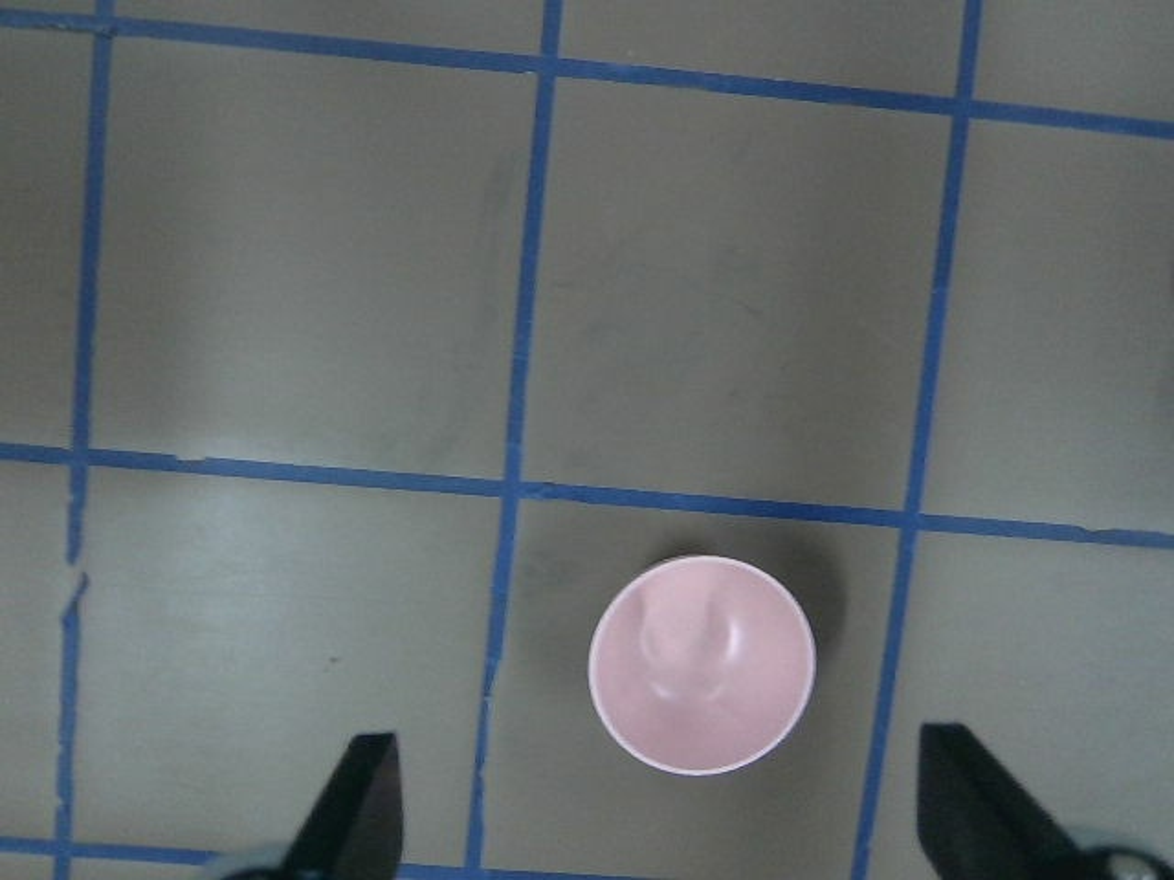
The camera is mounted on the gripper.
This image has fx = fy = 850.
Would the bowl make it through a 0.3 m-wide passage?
yep
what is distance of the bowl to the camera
That's 0.50 m.
